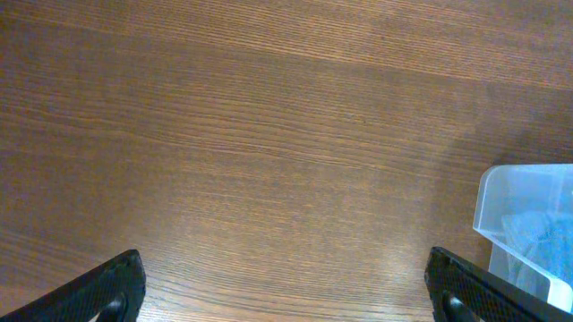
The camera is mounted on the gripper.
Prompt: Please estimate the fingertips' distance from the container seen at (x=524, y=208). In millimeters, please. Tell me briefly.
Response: 307 mm in a straight line.

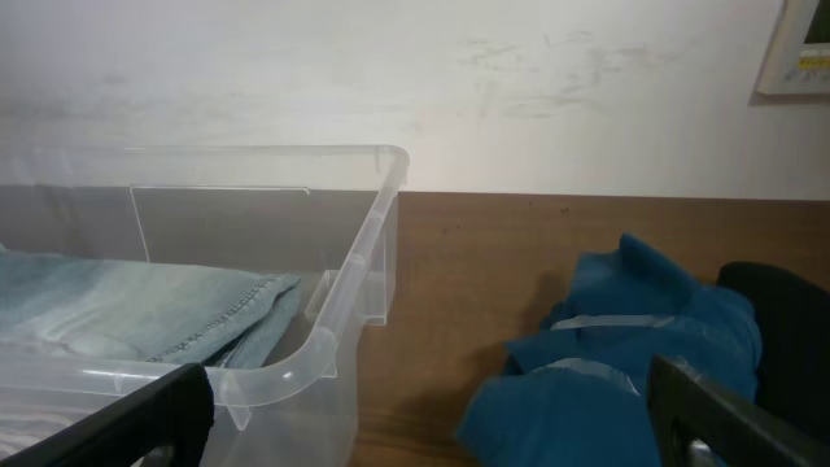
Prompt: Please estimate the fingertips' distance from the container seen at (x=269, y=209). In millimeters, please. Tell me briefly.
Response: 361 mm in a straight line.

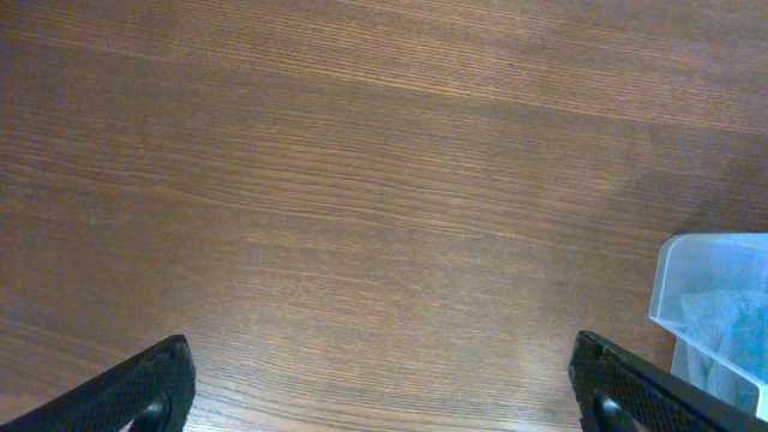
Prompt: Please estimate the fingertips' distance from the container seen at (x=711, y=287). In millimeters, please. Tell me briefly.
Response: 324 mm in a straight line.

